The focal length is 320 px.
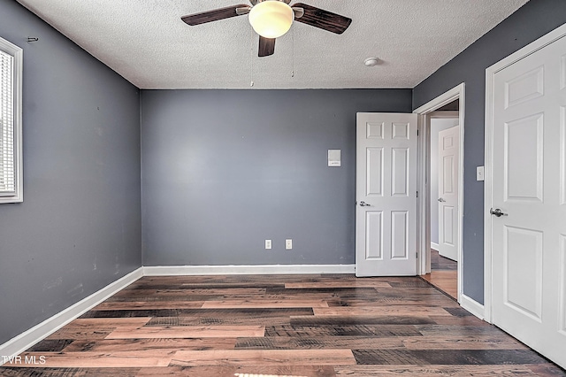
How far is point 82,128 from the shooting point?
288 centimetres

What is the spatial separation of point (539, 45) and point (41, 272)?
382 centimetres

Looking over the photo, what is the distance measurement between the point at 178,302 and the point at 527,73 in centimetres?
345

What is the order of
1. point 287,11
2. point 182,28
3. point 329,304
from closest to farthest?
point 287,11
point 182,28
point 329,304

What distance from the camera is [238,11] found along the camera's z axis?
1.79 m

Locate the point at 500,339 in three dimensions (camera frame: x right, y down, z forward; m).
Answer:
(1.59, 1.11, 2.35)

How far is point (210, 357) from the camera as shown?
211cm

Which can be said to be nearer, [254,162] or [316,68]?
[316,68]

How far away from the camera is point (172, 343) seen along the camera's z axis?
2.30 m

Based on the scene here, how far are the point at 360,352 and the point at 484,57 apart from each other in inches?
100

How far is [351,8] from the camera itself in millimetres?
2240

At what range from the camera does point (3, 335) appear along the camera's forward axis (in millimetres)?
2057

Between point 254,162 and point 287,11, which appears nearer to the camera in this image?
point 287,11

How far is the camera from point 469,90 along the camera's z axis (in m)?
2.89

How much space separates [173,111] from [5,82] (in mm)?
2086

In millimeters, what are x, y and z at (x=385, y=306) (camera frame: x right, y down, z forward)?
(951, 1100, 2980)

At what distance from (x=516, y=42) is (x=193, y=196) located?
356cm

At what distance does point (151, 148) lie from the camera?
4.12 meters

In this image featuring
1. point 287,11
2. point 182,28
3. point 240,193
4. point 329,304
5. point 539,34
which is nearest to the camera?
point 287,11

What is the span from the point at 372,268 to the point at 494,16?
110 inches

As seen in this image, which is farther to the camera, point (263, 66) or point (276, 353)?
point (263, 66)

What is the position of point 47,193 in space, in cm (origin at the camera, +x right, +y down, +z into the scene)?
(-181, 4, 246)

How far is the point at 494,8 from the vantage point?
2.27 metres
